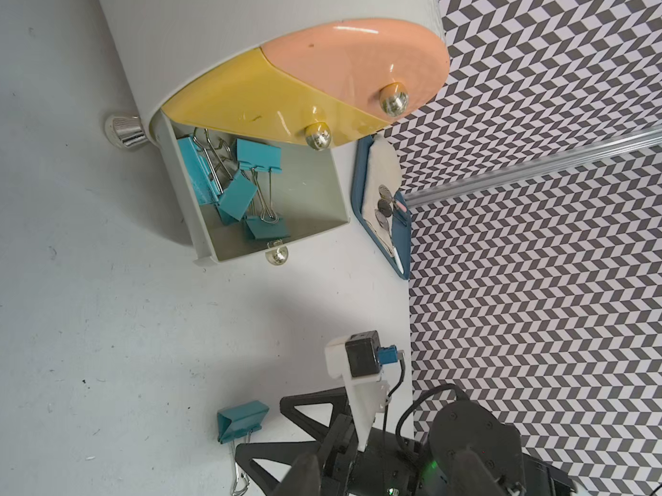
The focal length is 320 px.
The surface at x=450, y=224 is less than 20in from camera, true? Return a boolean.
false

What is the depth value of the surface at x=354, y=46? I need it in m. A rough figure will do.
0.19m

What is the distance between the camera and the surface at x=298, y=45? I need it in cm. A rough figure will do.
18cm

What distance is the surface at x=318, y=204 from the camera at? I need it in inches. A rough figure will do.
17in

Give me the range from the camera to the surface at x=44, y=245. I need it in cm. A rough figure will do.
24cm

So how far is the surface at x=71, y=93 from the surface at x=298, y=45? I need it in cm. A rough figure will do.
20cm

